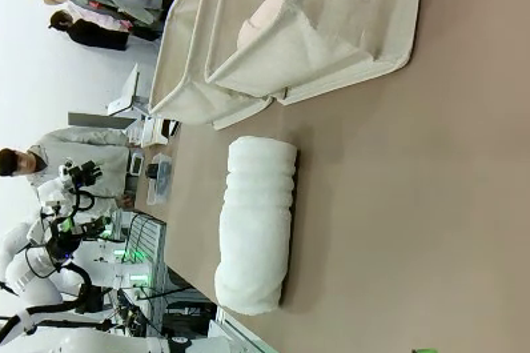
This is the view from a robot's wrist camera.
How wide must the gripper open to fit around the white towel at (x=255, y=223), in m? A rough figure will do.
0.09 m
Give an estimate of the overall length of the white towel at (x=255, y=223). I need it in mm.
212 mm
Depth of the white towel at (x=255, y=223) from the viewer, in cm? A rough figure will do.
55 cm
